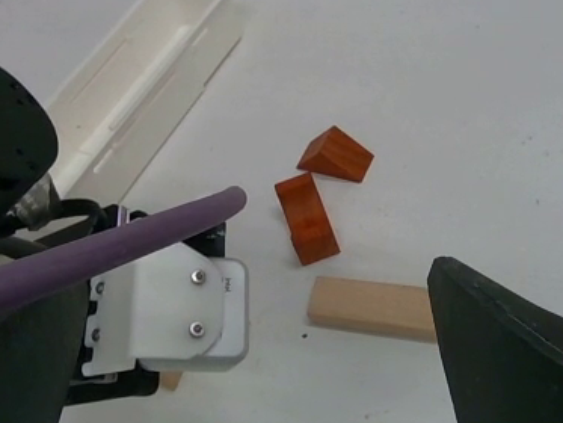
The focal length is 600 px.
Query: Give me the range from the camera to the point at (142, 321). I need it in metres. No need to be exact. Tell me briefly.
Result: Roughly 0.22 metres from the viewpoint.
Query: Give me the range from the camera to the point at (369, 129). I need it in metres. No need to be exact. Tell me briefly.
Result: Roughly 0.49 metres from the viewpoint.
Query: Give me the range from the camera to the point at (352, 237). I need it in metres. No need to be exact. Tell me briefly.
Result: Roughly 0.44 metres from the viewpoint.
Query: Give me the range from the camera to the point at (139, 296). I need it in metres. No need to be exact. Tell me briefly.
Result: Roughly 0.22 metres from the viewpoint.
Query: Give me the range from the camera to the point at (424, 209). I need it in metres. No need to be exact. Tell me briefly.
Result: Roughly 0.44 metres from the viewpoint.
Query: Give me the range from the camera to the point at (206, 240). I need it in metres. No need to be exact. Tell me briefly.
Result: Roughly 0.24 metres from the viewpoint.
